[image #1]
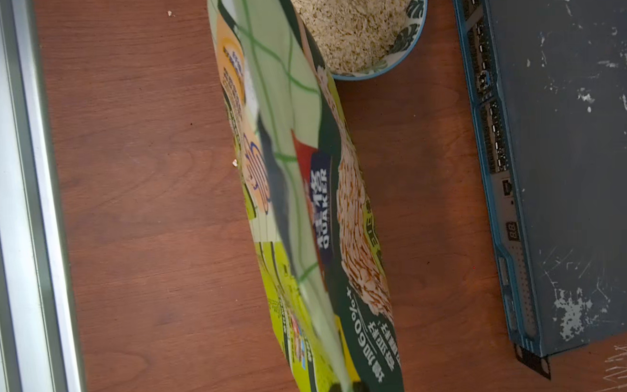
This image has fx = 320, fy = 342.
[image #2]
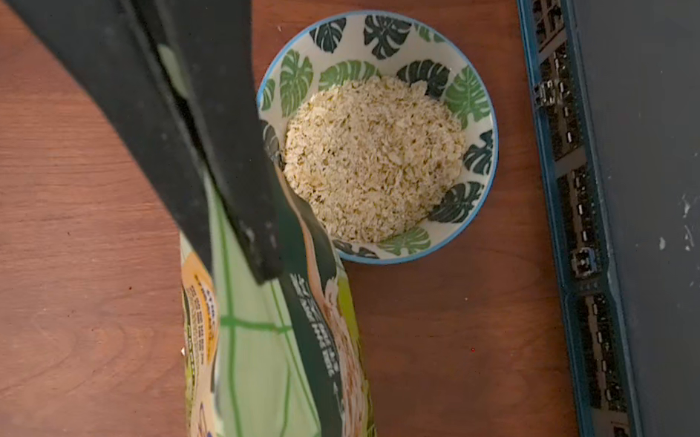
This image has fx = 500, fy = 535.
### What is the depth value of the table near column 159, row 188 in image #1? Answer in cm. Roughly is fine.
28cm

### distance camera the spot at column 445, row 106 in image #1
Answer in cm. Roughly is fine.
30cm

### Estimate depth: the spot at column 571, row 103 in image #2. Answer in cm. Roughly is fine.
31cm

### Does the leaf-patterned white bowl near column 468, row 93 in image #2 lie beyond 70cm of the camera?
No

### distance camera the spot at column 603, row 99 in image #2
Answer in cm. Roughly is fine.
30cm

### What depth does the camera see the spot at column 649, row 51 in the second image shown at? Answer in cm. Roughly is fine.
31cm

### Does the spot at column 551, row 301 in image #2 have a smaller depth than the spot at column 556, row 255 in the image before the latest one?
No

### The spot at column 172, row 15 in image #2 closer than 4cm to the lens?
No

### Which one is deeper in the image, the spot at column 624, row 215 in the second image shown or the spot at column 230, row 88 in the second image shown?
The spot at column 624, row 215 in the second image shown

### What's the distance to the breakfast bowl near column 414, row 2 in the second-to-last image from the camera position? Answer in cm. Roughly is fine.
25cm

